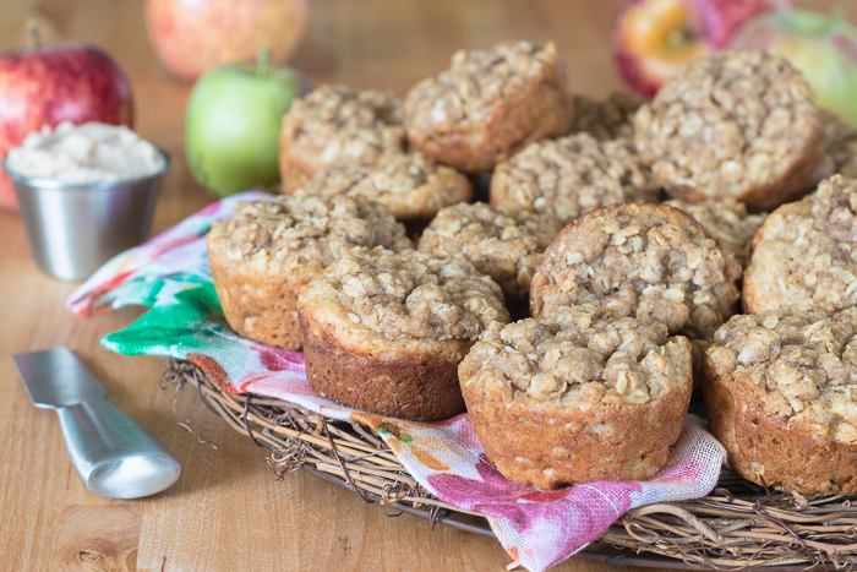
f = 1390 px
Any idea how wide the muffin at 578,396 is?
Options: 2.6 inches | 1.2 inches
2.6 inches
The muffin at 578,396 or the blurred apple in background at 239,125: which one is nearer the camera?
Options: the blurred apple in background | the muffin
the muffin
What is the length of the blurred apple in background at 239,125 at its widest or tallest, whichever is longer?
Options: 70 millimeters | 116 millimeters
70 millimeters
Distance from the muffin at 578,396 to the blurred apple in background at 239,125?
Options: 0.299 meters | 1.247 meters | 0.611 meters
0.299 meters
